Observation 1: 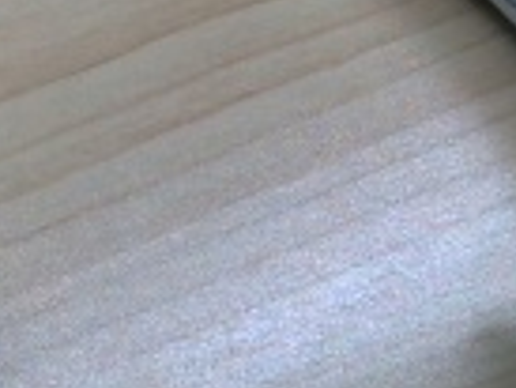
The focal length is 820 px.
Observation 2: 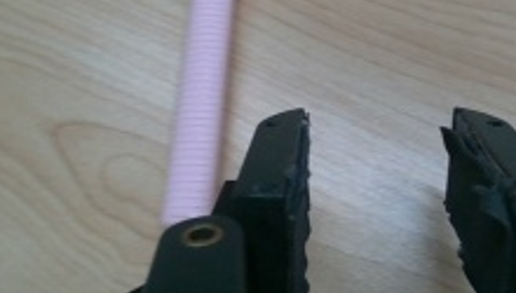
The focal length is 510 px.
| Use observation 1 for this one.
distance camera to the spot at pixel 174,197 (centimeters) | 11.4 |
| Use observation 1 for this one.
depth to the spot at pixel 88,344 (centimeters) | 10.3 |
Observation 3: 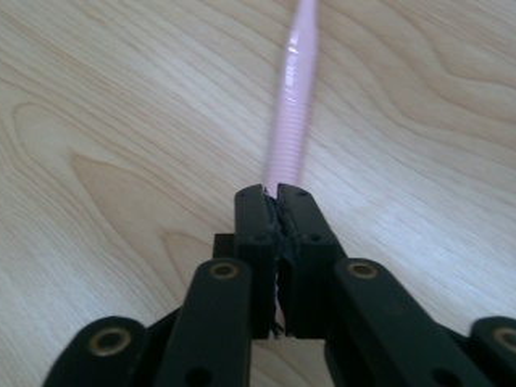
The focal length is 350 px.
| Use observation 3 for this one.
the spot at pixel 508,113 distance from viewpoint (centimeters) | 13.4 |
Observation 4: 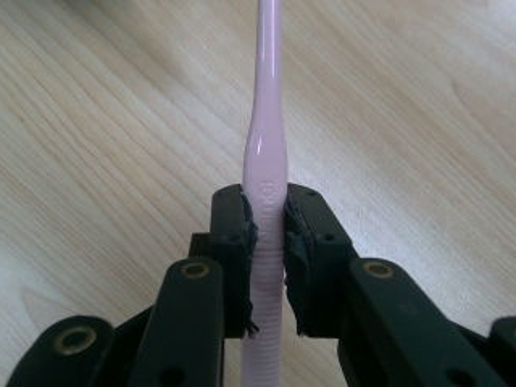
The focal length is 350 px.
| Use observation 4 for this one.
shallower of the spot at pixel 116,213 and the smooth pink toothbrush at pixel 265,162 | smooth pink toothbrush at pixel 265,162 |
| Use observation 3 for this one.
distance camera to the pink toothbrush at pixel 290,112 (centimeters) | 14.0 |
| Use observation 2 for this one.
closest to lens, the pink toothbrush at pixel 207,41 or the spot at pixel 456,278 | spot at pixel 456,278 |
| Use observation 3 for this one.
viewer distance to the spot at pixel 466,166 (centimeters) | 13.2 |
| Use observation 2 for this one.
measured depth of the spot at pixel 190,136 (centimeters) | 13.7 |
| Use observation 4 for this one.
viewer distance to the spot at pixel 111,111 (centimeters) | 18.4 |
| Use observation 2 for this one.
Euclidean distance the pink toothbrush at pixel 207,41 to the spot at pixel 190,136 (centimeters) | 3.1 |
